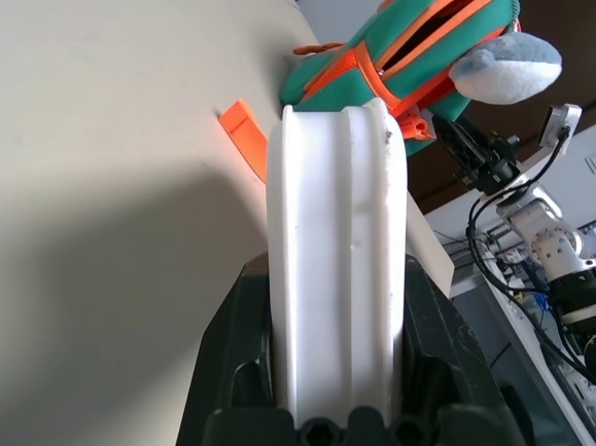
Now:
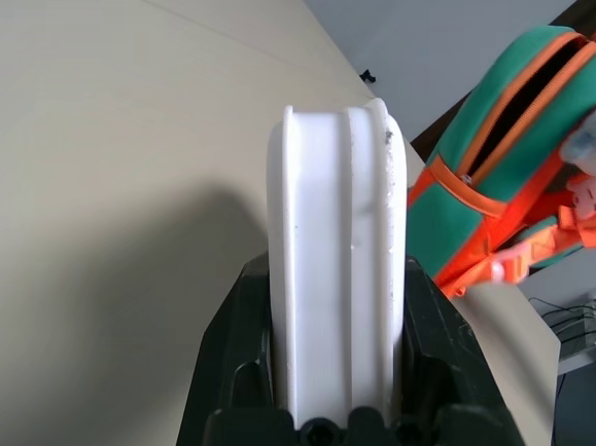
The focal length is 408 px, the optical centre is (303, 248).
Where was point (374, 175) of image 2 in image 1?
moved
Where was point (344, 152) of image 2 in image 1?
moved
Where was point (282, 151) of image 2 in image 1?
moved
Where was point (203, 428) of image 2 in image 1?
on the gripper
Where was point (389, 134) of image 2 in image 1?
on the gripper
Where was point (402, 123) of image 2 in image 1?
hidden
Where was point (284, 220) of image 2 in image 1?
moved
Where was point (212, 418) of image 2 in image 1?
on the gripper
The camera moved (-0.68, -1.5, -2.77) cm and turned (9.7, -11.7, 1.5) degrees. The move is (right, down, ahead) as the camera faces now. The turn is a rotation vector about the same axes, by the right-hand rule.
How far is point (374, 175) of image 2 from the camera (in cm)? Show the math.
In image 1: it moved, so can't triangulate
Depth by eye ~ 8.2 cm
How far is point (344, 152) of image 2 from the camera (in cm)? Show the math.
In image 1: it moved, so can't triangulate
Depth by eye ~ 8.3 cm
